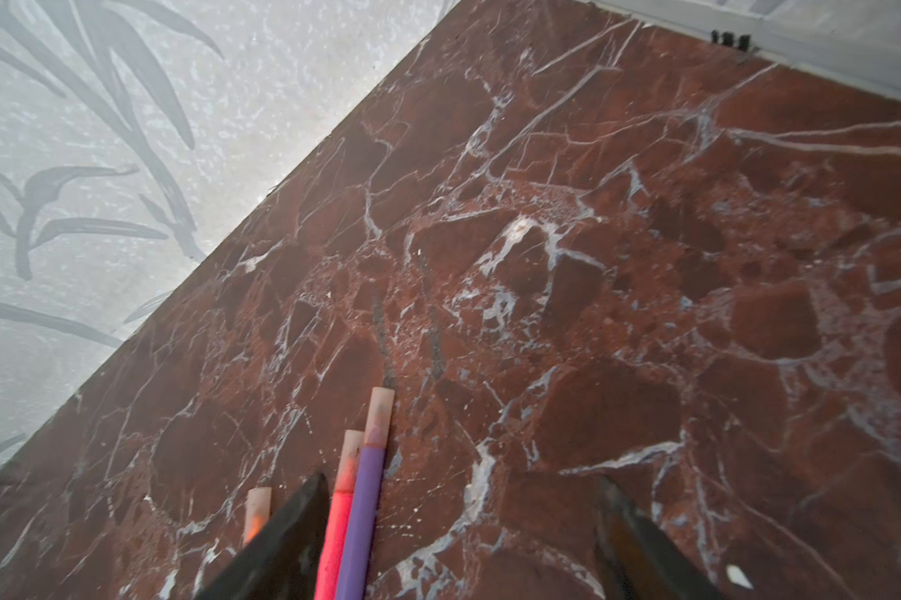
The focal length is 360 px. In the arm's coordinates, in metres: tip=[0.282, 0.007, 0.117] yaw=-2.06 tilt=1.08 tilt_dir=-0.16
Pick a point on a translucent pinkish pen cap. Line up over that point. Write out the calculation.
Translucent pinkish pen cap: pixel (381, 404)
Spot straight below the gripper: (564, 497)
Gap right in the picture ≈ -0.112 m
Gap up in the picture ≈ 0.053 m
Picture right, in the arm's axes = (cos(yaw), sin(yaw)) = (cos(-2.06), sin(-2.06)) = (-0.470, -0.883)
Picture up, in the arm's axes = (-sin(yaw), cos(yaw)) = (0.883, -0.470)
Move = gap right × picture right + gap up × picture up = -0.112 × (-0.470, -0.883) + 0.053 × (0.883, -0.470) = (0.099, 0.074) m
Goal = tip + move = (0.282, 0.007) + (0.099, 0.074) = (0.381, 0.081) m
Distance to move = √(0.099² + 0.074²) = 0.124 m
Already lined up (within 0.02 m)? 0.124 ≥ 0.02, so no
